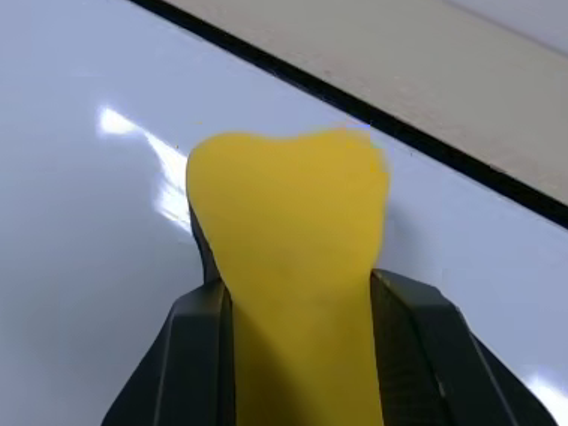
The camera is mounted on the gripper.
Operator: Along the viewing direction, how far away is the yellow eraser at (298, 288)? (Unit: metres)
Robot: 0.10
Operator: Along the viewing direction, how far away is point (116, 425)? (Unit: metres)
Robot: 0.06
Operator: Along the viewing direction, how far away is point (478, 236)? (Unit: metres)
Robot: 0.13
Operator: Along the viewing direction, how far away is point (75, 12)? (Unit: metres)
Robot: 0.16
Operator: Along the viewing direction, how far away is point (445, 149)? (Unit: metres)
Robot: 0.14
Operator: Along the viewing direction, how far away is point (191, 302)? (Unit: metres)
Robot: 0.09
